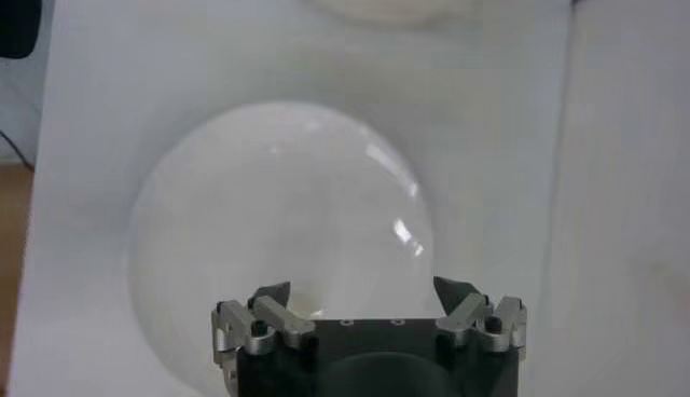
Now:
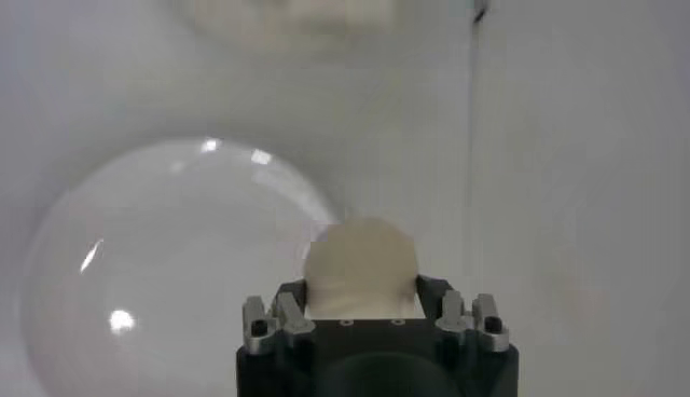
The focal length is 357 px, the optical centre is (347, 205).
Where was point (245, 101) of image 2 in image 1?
[338, 72]
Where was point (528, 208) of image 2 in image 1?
[629, 200]
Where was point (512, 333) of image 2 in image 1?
[600, 333]
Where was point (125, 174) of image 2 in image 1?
[223, 136]
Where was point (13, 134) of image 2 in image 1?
[128, 91]
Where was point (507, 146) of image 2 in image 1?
[605, 133]
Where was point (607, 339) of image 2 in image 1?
out of view
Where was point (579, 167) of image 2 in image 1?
out of view
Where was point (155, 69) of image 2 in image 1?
[256, 35]
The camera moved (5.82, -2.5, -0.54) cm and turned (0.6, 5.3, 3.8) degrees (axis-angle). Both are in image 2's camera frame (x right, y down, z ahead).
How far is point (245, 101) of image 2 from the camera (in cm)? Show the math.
Match in image 1: (338, 72)
Lens distortion: small
With the camera's turn undone = (338, 72) rotated by (-0.6, -5.3, -3.8) degrees = (296, 77)
Parallax in x = 296 - 245 = 51 px
Pixels from centre = 296 - 347 = -51 px
Depth = (focal length * move right - pixels from centre * move ahead) / parallax = (357 * 5.82 - (-51) * (-0.54)) / 51 = (2077.74 - 27.54) / 51 = 2050.2 / 51 = 40.2 cm
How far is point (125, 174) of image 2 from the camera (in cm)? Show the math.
Match in image 1: (223, 136)
Lens distortion: small
With the camera's turn undone = (223, 136) rotated by (-0.6, -5.3, -3.8) degrees = (181, 147)
Parallax in x = 181 - 125 = 56 px
Pixels from centre = 181 - 347 = -166 px
Depth = (focal length * move right - pixels from centre * move ahead) / parallax = (357 * 5.82 - (-166) * (-0.54)) / 56 = (2077.74 - 89.64) / 56 = 1988.1 / 56 = 35.5 cm
